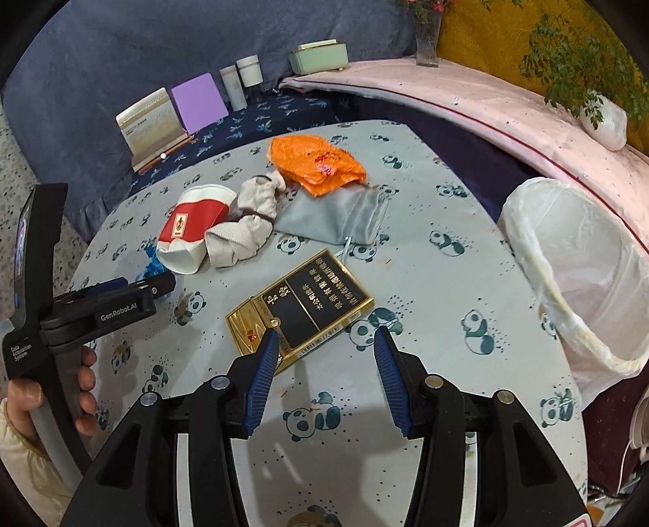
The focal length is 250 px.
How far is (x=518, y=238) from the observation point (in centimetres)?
16.6

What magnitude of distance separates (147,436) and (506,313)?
8.06 inches

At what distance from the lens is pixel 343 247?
0.21 metres

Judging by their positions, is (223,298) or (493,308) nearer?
(493,308)

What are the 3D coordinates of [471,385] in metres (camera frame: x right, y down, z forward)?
(0.089, 0.069, 0.125)

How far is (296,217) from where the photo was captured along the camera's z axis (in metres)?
0.24

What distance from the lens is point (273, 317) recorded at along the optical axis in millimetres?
165

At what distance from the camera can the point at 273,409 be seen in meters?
0.14

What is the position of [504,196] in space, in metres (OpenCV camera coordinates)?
(0.415, -0.178, 0.460)

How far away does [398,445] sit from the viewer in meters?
0.11

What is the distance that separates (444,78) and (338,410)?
0.83 metres

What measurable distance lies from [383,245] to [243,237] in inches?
4.60

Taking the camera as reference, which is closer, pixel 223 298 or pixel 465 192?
pixel 223 298

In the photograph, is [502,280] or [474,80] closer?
[502,280]

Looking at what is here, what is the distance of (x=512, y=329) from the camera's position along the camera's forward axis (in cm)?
13.7

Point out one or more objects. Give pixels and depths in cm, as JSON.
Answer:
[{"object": "flat glossy gold-and-black box", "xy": [302, 309], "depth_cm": 16.4}]

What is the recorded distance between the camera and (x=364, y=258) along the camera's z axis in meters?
0.20

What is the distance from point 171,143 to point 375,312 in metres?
0.80
